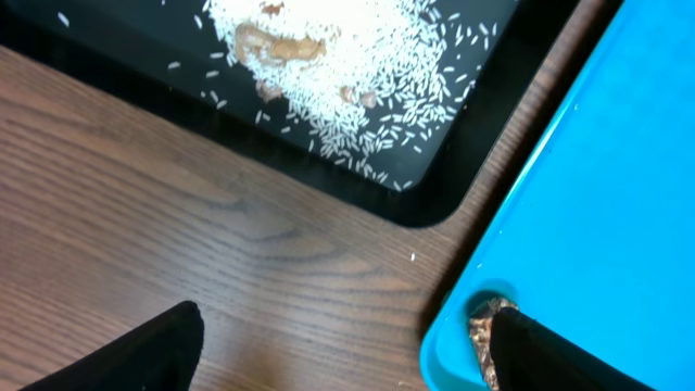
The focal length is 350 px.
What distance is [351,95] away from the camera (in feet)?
0.664

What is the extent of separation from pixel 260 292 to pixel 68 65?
0.540 ft

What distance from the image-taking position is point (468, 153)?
0.623ft

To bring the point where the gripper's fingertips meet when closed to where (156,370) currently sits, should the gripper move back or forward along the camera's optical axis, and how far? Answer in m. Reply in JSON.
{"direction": "back", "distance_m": 0.021}

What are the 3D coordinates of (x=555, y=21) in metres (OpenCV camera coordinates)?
(0.105, -0.090, 0.178)

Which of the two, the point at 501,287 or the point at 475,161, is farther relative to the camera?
the point at 501,287

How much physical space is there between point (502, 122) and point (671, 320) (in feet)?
0.738

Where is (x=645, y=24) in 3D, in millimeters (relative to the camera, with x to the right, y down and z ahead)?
(169, -99, 199)

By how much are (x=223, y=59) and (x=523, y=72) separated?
0.159 meters

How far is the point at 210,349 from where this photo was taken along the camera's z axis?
247 millimetres

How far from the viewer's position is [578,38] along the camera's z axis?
20.1cm

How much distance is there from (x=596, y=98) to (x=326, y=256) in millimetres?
192

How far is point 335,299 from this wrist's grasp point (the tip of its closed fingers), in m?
0.150

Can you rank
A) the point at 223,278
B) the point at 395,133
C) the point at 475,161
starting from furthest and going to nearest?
the point at 223,278, the point at 395,133, the point at 475,161

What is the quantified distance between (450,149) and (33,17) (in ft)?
0.777

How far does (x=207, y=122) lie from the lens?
194mm

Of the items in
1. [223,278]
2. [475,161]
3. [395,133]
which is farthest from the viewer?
[223,278]

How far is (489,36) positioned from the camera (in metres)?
0.197

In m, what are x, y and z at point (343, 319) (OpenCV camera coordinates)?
(-0.004, 0.085, 0.246)

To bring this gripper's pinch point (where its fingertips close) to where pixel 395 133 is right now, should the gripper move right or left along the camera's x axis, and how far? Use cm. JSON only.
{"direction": "right", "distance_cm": 2.9}

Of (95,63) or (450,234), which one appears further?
(450,234)

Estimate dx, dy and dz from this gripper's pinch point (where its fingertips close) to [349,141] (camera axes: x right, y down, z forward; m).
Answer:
(0.001, -0.067, 0.115)

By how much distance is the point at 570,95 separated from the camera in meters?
0.202

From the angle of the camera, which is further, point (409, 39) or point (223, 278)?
point (223, 278)

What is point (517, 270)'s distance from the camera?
24.1 cm

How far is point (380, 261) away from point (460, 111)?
0.107 meters

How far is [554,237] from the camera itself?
0.235 m
